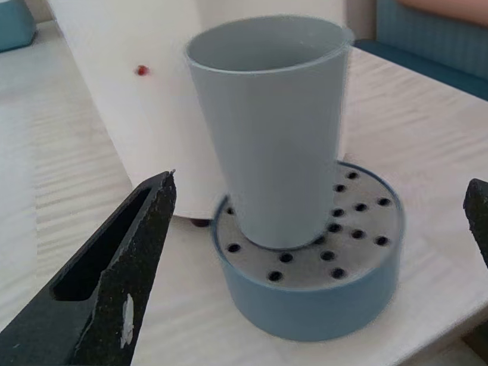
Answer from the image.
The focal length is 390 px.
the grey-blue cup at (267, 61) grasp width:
0.06 metres
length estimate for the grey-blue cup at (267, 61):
0.12 metres
